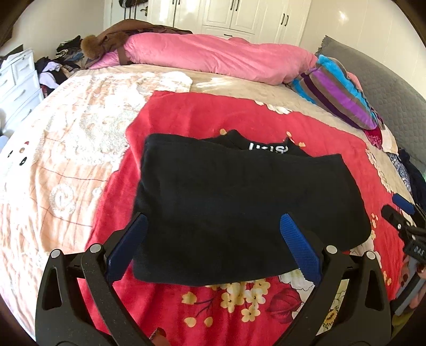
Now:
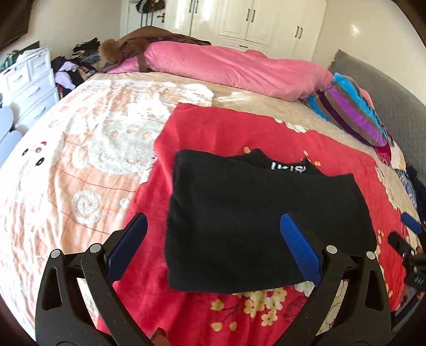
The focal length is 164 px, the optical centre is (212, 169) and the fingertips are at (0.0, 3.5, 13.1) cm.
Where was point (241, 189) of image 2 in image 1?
[212, 171]
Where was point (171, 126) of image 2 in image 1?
[144, 113]
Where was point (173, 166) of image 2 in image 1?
[142, 152]
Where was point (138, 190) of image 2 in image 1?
[109, 178]
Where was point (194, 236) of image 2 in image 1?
[161, 223]
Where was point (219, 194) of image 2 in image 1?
[188, 177]
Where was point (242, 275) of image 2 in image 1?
[220, 266]
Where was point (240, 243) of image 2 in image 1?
[213, 230]
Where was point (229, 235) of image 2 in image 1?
[200, 221]
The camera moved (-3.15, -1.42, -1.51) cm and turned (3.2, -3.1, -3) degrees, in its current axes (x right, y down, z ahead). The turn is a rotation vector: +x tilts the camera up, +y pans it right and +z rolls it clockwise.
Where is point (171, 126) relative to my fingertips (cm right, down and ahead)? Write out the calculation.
Match in image 1: (144, 113)
Lens distortion: too large to triangulate
Estimated depth ≈ 33.5 cm
Right of the camera ≈ -8.8 cm
Down from the camera ≈ -9.2 cm
From the fingertips = (right, down, depth) − fingertips = (-8.8, -9.2, 33.5) − (0.0, 3.5, 13.1) = (-8.8, -12.7, 20.4) cm
Is that point where the fingertips would close? no
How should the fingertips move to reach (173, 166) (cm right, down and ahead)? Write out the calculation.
Match in image 1: (142, 152)
Lens distortion: too large to triangulate
Estimated depth ≈ 26.5 cm
Right of the camera = (x − centre x) × depth / focal length = (173 − 212) × 26.5 / 164 = -6.3 cm
Down from the camera = (y − centre y) × depth / focal length = (166 − 169) × 26.5 / 164 = -0.5 cm
From the fingertips = (right, down, depth) − fingertips = (-6.3, -0.5, 26.5) − (0.0, 3.5, 13.1) = (-6.3, -4.0, 13.4) cm
Is that point where the fingertips would close? no
